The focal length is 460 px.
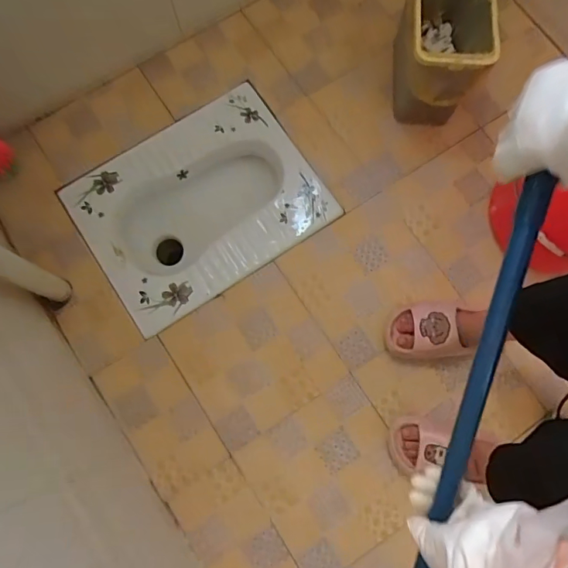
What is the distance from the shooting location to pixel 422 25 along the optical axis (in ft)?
3.14

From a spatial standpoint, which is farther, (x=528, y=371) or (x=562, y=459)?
(x=528, y=371)

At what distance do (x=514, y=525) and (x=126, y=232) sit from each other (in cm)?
91.6

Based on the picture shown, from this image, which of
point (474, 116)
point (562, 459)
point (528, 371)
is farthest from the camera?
point (474, 116)

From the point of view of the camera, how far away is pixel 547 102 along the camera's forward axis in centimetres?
34.5

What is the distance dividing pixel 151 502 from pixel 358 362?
1.606 feet

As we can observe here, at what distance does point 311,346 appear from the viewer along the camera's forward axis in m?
0.96

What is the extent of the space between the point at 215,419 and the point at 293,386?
17.1 cm

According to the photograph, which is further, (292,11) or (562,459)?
(292,11)

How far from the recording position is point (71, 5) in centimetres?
96.4

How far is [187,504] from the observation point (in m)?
0.89

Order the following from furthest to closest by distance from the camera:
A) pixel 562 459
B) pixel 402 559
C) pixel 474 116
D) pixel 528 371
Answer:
pixel 474 116 → pixel 528 371 → pixel 402 559 → pixel 562 459

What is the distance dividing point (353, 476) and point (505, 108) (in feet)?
2.93

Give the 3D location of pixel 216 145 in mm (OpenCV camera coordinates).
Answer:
(-151, -307, 1020)

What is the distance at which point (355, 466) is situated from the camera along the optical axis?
0.90m

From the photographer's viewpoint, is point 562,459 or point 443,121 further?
point 443,121

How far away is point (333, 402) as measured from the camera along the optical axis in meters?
0.93

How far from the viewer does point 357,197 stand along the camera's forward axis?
40.29 inches

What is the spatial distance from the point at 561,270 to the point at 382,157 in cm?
43.5

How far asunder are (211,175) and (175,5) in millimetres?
401

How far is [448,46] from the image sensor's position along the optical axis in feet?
3.10

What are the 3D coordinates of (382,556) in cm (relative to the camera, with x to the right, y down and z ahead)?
(19.0, 52.4, 88.1)

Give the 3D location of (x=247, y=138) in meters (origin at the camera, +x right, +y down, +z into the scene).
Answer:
(-0.082, -0.327, 1.028)
